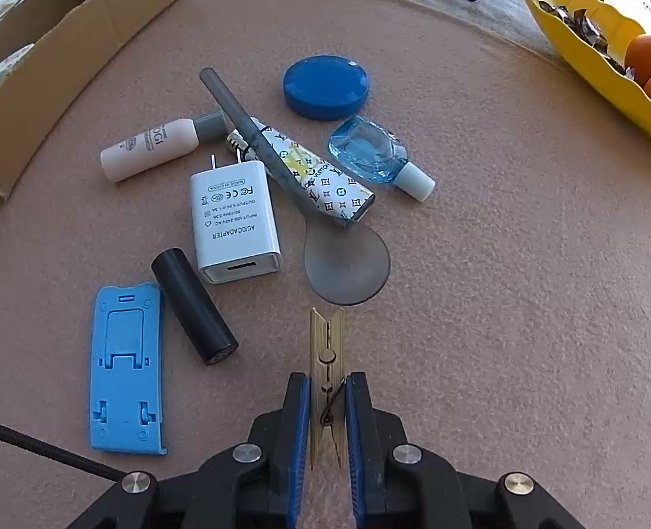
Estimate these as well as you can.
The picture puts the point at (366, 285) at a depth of six inches.
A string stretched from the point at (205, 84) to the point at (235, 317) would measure five inches.
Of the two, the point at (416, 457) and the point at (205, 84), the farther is the point at (205, 84).
